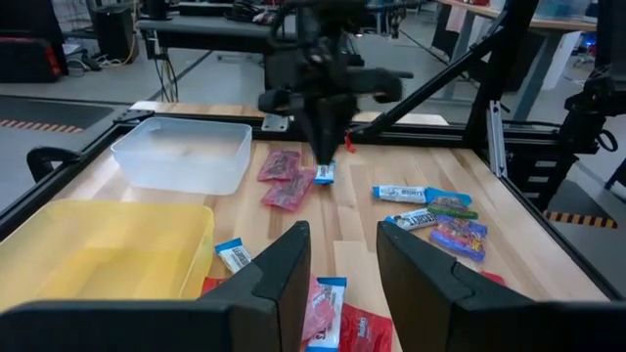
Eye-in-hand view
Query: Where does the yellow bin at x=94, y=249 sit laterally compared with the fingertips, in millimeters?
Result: 276mm to the left.
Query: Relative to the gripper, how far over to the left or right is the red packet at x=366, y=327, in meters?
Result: 0.039m to the right.
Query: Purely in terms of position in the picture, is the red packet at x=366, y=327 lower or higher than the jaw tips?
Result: Lower.
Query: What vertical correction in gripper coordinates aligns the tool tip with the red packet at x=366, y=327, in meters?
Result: 0.190m down.
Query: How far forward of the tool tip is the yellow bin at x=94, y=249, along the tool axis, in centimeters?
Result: 22.7cm.
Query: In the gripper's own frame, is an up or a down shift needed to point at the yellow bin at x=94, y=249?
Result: Down.
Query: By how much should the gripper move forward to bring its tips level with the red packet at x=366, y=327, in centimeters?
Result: 14.8cm.
